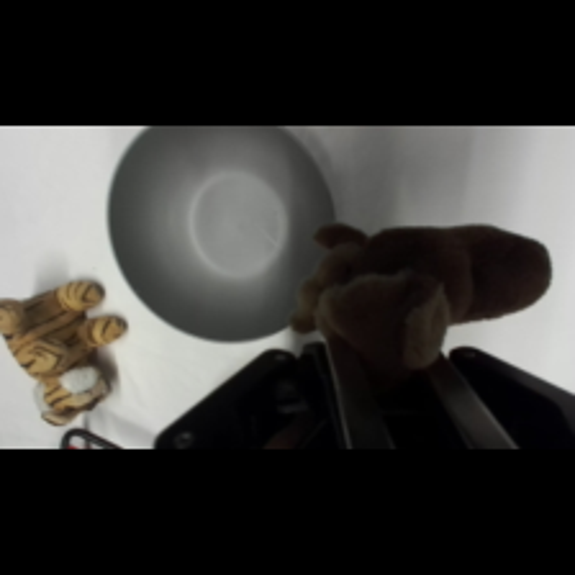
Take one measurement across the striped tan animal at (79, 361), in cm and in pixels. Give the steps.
True span ≈ 12.3 cm
Opposite edges: (46, 291), (99, 402)
Span in pixels = √((99 − 46)² + (402 − 291)²) = 123 px
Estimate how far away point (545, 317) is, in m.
0.28
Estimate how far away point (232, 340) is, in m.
0.25
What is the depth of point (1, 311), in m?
0.26
